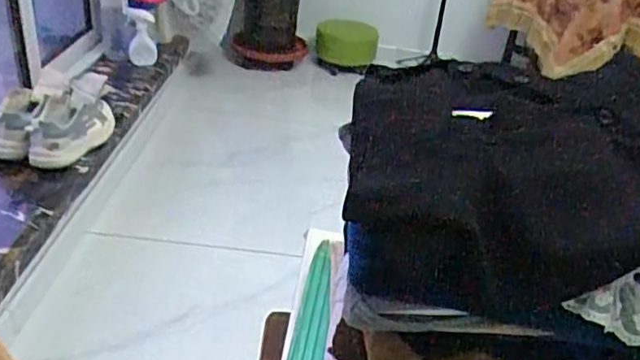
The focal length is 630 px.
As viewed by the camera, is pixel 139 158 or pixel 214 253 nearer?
pixel 214 253

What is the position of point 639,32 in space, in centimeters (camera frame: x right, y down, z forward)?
(102.0, -47.0, 195.2)

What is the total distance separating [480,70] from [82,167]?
42.24 inches

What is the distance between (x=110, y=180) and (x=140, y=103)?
39.7 cm

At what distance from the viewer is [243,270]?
1.611 meters

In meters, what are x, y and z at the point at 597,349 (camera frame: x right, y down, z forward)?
(0.220, 0.135, 0.487)

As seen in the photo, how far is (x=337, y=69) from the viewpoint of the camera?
2.138 m

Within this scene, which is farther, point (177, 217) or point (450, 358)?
point (177, 217)

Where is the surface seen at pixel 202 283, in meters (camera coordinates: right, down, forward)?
(-0.306, 0.269, 1.643)

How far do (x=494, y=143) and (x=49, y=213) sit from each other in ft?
3.439

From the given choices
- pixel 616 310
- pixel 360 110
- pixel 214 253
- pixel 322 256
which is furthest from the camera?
pixel 214 253

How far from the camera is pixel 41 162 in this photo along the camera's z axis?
1328mm

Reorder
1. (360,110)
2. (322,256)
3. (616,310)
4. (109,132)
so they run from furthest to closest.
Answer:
(109,132) > (322,256) > (360,110) > (616,310)

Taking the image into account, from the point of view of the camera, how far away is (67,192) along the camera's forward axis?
1.344 metres

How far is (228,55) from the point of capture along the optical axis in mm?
2120

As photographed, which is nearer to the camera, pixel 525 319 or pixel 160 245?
pixel 525 319

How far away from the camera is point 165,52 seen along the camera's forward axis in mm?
1745

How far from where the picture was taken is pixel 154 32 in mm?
1723

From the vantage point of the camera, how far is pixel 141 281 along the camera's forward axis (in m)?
1.672

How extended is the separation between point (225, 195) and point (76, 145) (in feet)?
1.992

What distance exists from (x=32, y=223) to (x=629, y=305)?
3.726ft

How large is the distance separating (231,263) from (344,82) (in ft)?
2.401

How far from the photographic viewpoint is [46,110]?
52.20 inches
